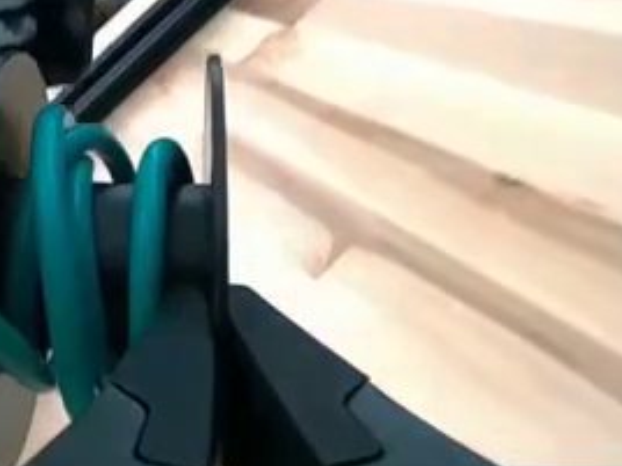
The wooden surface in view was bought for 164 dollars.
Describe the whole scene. A close-up view looks past dark gripper parts toward a pale wooden surface with brownish streaks of grain. On the left, smooth tubing-like loops wrap around a black cylindrical part beside a thin dark upright piece. A black bar runs diagonally across the upper left corner.
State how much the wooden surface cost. The wooden surface cost 164 dollars.
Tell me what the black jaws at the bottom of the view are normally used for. They are normally used for gripping and picking up objects.
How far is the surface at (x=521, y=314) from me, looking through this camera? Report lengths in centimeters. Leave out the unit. 30
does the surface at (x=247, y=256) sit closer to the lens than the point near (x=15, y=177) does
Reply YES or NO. NO
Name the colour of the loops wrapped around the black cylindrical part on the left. Teal green
